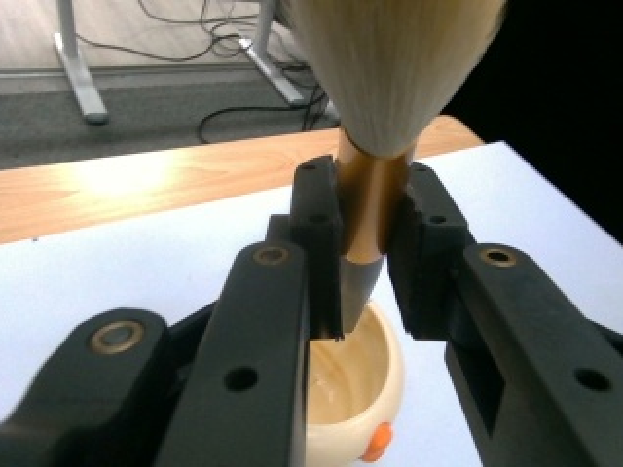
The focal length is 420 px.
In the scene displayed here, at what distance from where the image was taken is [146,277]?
312 mm

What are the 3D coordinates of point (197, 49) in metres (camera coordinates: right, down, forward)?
(-0.488, -0.795, 1.852)

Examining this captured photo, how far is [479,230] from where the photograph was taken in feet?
1.511

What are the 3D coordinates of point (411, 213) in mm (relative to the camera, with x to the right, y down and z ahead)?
(22, -4, 92)

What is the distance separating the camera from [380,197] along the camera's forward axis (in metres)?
0.096

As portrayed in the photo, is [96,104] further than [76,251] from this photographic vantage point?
Yes

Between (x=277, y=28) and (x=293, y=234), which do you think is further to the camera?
(x=277, y=28)

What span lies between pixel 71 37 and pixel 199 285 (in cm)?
148.8

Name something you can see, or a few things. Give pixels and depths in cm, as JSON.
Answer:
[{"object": "brush", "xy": [370, 195], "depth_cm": 9.6}, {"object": "cream bowl", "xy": [353, 388], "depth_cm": 25.1}]

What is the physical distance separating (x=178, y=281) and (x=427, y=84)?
276 mm

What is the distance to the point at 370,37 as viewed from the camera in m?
0.068

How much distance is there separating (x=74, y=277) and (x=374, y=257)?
0.845ft

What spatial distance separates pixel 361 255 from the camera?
4.28 inches

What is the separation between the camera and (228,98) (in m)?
1.674

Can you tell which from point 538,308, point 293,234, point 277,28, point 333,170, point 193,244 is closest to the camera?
point 538,308

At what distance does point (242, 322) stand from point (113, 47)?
6.286 feet

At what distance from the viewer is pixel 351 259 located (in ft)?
0.364

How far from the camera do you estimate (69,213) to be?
1.167 feet
